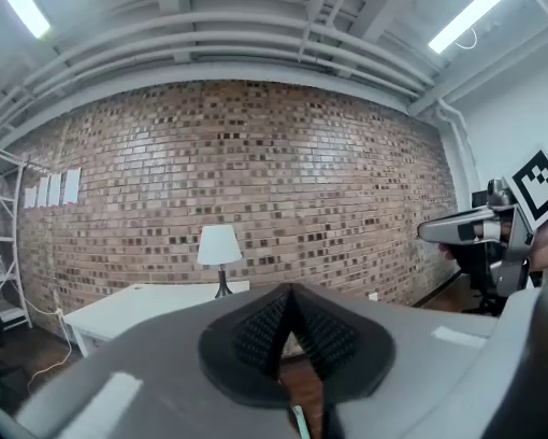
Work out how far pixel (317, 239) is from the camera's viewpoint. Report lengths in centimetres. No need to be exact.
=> about 116 centimetres
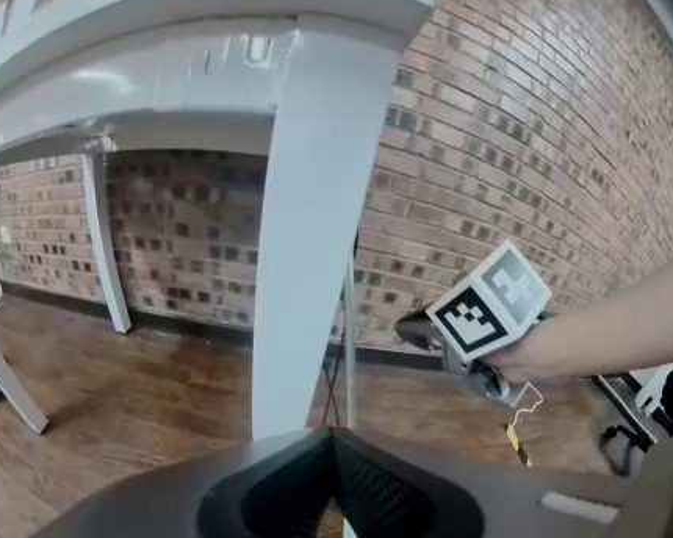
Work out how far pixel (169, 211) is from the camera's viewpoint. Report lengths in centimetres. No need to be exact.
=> about 67 centimetres
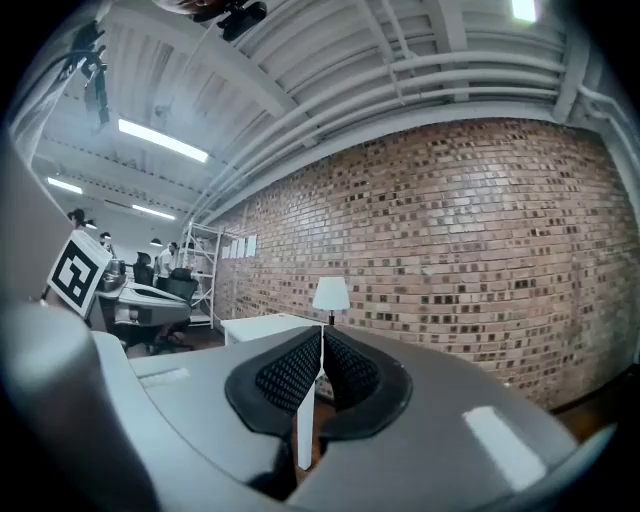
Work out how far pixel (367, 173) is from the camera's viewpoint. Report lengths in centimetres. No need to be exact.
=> about 117 centimetres
